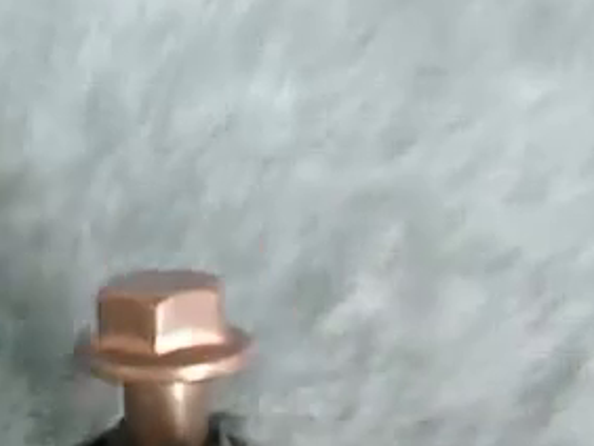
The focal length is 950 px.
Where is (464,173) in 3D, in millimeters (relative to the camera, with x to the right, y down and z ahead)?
(30, -9, 176)

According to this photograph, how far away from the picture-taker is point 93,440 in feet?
0.40

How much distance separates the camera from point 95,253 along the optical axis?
0.506 feet

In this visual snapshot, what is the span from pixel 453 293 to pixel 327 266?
2.4 cm

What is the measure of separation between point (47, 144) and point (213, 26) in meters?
0.04

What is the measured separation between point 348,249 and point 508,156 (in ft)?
0.12

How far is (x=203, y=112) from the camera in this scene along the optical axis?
16.3 centimetres

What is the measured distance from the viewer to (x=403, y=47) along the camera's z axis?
17.6 centimetres

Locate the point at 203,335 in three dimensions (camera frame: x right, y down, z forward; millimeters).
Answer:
(-12, 14, 117)

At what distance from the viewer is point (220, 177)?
6.40 inches

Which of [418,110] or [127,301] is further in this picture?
[418,110]

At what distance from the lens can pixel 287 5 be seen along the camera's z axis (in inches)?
6.71

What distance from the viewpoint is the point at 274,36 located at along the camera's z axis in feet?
0.55

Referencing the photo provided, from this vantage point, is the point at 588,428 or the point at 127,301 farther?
the point at 588,428

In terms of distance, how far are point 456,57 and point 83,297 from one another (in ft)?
0.26

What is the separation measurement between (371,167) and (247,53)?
2.9 cm

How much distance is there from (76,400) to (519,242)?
0.275 ft

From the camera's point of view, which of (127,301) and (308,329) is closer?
(127,301)

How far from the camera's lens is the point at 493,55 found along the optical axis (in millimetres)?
181

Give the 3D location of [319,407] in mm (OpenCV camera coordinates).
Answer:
(4, 31, 161)

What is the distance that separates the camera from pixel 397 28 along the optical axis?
6.92 inches
